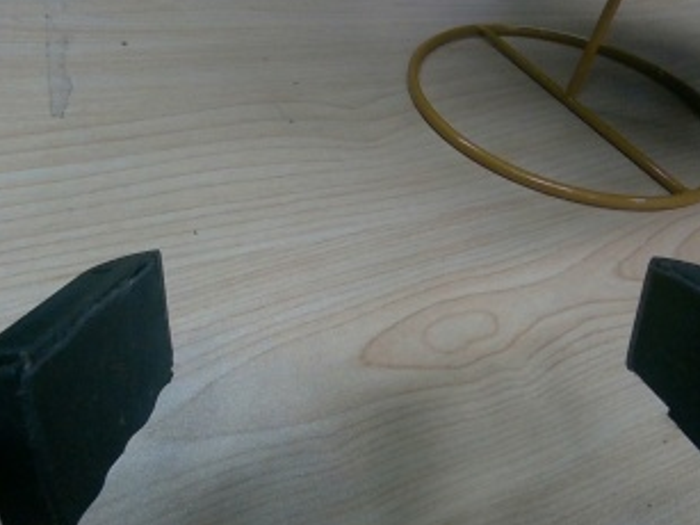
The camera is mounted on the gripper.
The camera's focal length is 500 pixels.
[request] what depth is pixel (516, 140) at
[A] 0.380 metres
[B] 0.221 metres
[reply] B
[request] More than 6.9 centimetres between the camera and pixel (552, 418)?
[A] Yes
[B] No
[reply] A
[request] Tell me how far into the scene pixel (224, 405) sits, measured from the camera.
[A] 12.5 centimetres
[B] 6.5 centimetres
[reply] A
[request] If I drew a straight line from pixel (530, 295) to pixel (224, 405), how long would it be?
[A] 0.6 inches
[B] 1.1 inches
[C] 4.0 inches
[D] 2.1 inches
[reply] C
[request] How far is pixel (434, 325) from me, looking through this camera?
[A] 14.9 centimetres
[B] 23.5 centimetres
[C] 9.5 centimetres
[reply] A
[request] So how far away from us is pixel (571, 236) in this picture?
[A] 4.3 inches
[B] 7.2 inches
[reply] B
